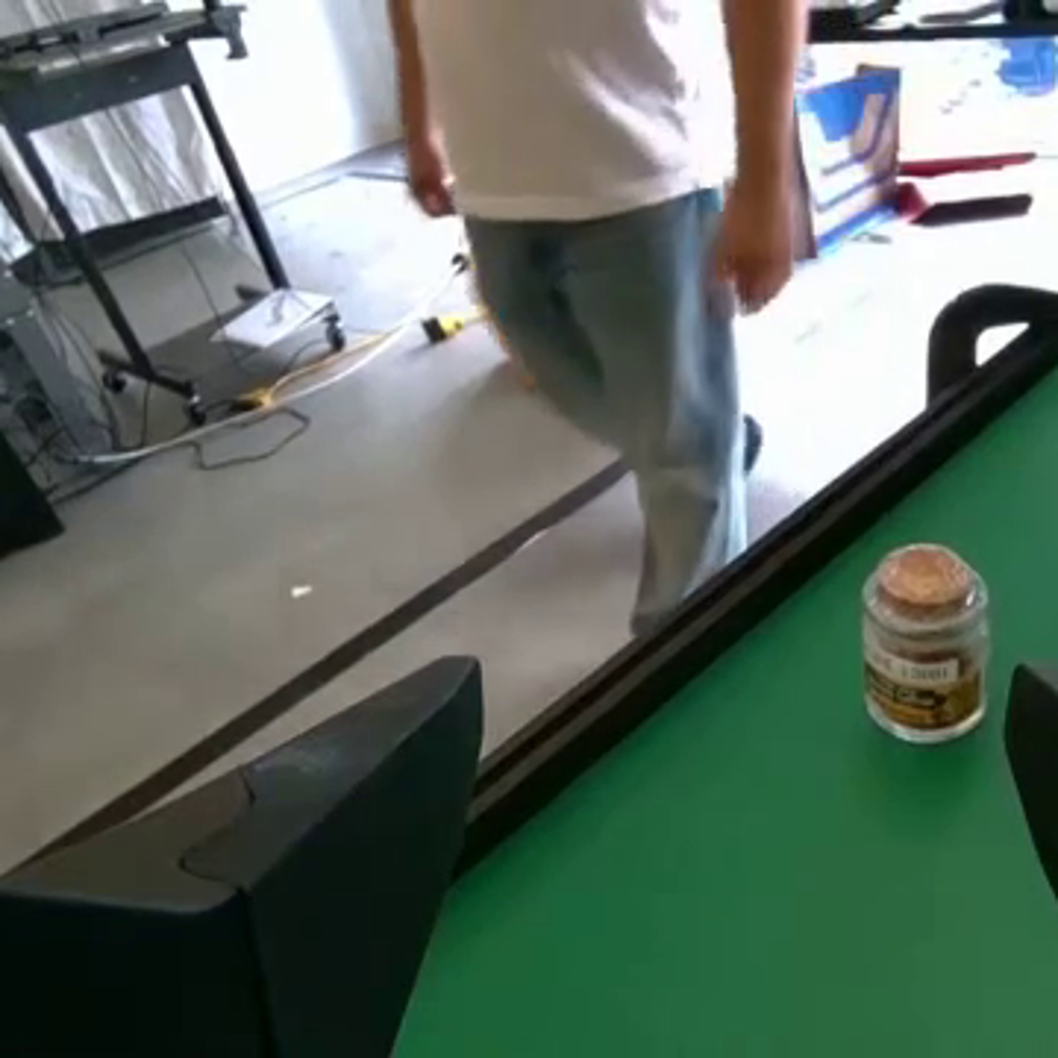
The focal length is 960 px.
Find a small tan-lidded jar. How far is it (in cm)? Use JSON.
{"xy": [918, 648], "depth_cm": 30.2}
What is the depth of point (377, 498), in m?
2.138
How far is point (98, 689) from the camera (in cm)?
174.6
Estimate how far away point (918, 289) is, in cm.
257.2
